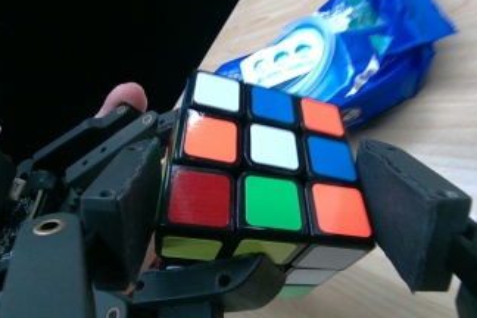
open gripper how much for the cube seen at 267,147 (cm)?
5.3
